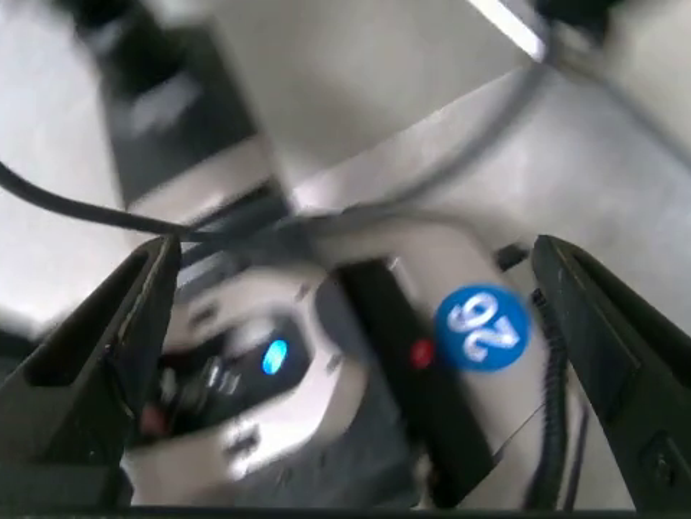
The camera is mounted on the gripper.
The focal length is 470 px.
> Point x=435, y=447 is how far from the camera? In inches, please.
Roughly 19 inches from the viewpoint.
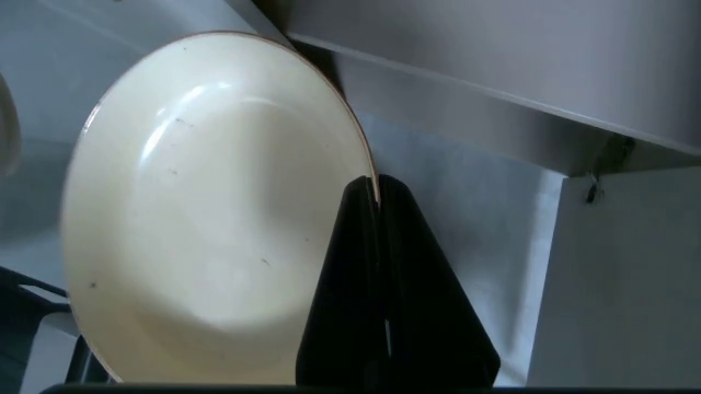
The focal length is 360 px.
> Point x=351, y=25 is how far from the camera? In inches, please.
Roughly 14 inches from the viewpoint.
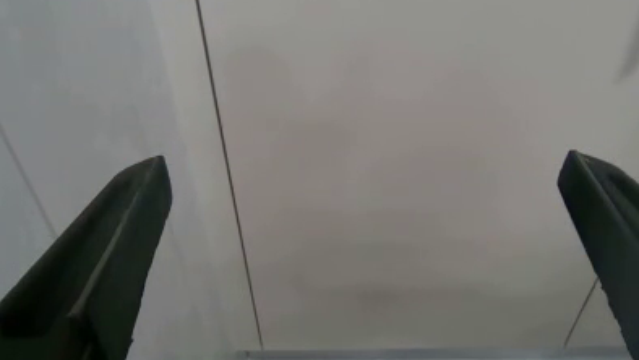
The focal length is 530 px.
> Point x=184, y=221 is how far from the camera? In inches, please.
Roughly 18 inches from the viewpoint.
